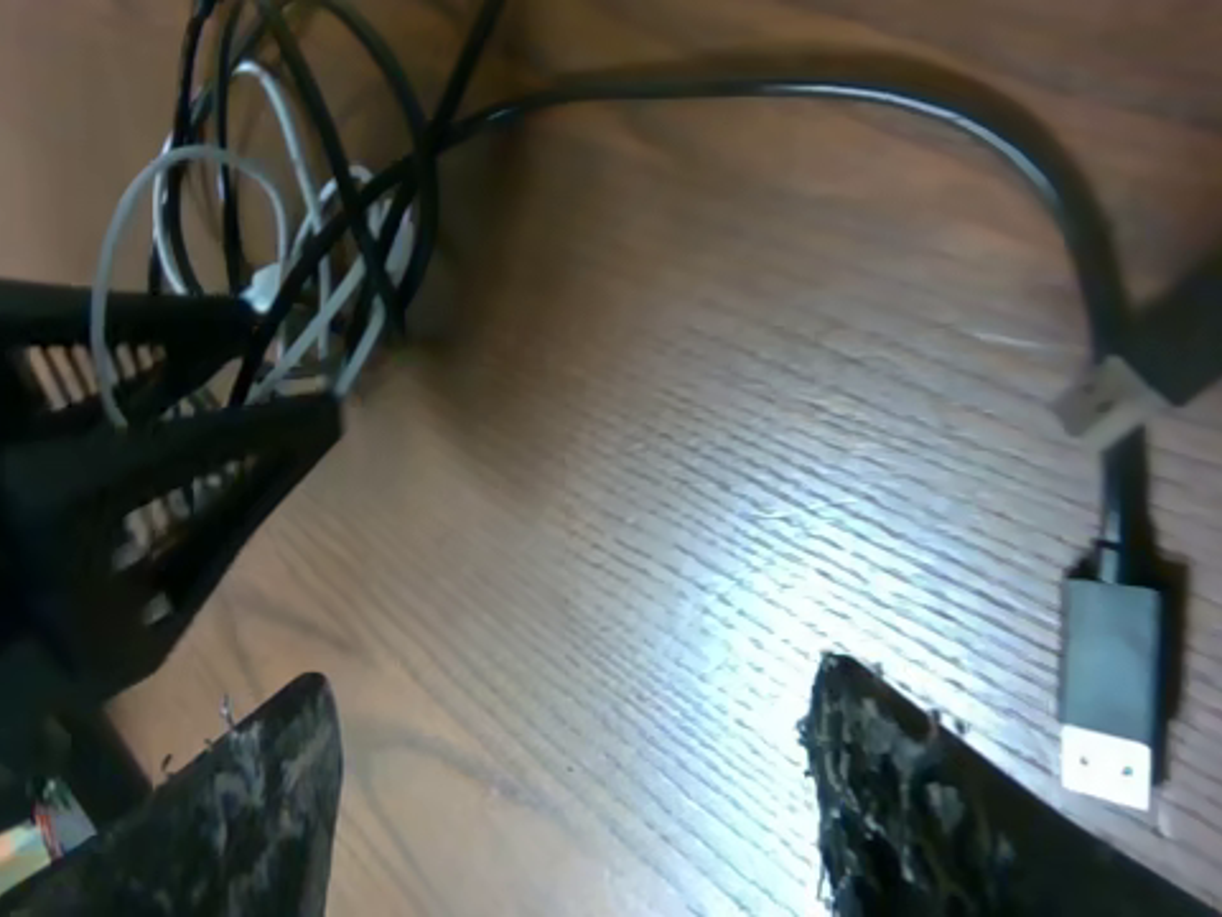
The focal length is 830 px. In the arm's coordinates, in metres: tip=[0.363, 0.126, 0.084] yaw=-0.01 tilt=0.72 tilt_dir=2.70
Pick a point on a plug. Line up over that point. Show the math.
Plug: at (1111, 691)
Spot straight below the gripper: (844, 574)
Gap right in the image ~ 0.047 m
Gap up in the image ~ -0.011 m
Image right, in the arm's axes = (cos(yaw), sin(yaw)) = (cos(-0.01), sin(-0.01)) = (1.000, -0.010)
Image up, in the arm's axes = (-sin(yaw), cos(yaw)) = (0.010, 1.000)
Move = gap right * image right + gap up * image up = 0.047 * (1.000, -0.010) + (-0.011) * (0.010, 1.000) = (0.047, -0.011) m
Target = tip + move = (0.363, 0.126) + (0.047, -0.011) = (0.410, 0.115) m
Distance to move = sqrt(0.047**2 + (-0.011)**2) = 0.048 m
Lined up before the move (within 0.02 m)? 0.048 >= 0.02, so no
